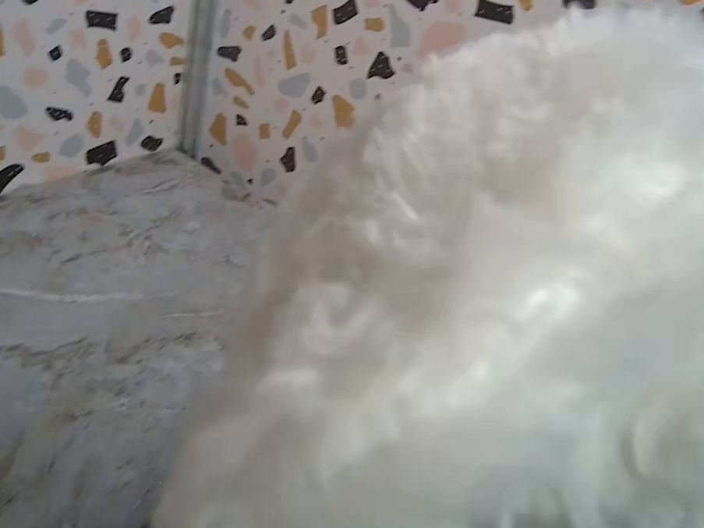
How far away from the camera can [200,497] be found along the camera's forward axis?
6.7 cm

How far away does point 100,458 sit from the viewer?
431 mm

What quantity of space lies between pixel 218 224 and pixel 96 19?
1.028 ft

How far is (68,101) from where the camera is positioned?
710mm

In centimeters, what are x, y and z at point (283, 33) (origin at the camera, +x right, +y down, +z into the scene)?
(-11.1, -34.5, 80.7)

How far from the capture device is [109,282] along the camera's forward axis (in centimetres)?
58.7

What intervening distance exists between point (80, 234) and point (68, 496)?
329mm

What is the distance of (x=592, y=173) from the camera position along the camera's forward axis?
0.069 metres

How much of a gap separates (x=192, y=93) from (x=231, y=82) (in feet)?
0.238

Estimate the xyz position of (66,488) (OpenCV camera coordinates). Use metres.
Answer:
(-0.214, 0.155, 0.405)

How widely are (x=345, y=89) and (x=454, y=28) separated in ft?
0.609

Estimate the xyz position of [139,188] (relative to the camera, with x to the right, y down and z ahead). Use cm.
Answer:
(-31.1, -10.4, 75.4)

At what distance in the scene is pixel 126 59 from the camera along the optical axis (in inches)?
29.84

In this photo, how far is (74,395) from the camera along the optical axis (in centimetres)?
46.6

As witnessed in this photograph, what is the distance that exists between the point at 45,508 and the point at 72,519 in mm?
22

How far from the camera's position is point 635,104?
0.236ft

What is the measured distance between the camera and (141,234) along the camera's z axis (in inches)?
26.42
